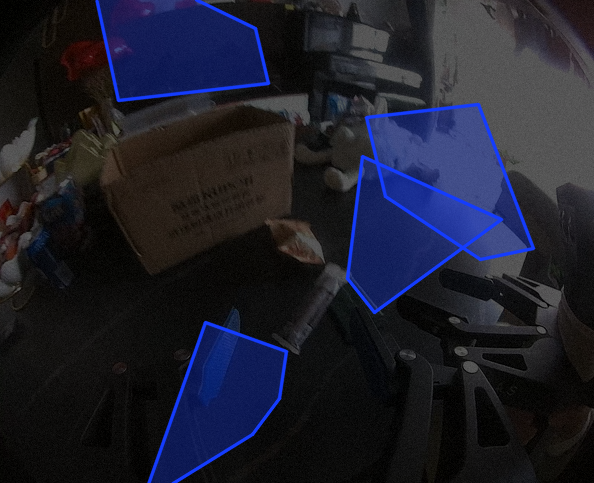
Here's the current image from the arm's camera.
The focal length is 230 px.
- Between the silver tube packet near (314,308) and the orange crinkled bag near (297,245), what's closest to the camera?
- the silver tube packet
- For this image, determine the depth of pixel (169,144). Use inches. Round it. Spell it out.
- eleven inches
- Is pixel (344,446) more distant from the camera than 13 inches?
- no
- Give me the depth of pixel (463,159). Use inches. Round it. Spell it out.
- seventy-five inches
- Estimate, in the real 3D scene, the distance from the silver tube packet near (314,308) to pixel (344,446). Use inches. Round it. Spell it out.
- six inches
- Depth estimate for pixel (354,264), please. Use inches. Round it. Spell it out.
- twelve inches
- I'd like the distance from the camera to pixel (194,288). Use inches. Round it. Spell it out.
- ten inches
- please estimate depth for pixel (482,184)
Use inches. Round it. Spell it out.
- sixty-four inches
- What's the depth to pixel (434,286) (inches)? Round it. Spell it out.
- eleven inches
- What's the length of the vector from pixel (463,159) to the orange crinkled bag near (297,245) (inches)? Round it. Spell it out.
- one hundred eight inches
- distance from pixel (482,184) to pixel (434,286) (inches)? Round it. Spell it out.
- eighty-nine inches
